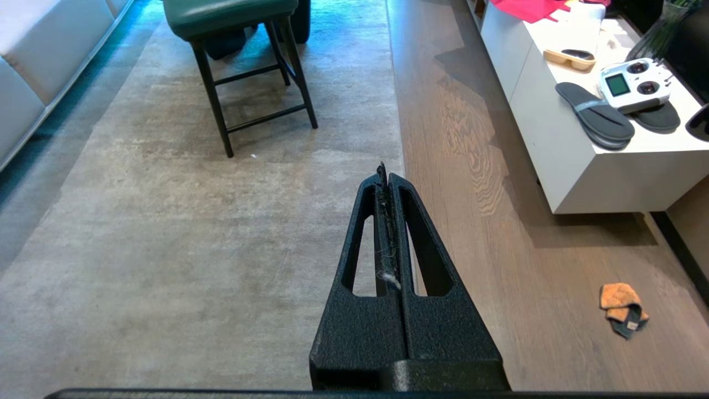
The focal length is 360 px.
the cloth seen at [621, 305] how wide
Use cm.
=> roughly 11.9 centimetres
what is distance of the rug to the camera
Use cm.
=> roughly 125.5 centimetres
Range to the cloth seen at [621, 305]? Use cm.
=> roughly 110.0 centimetres
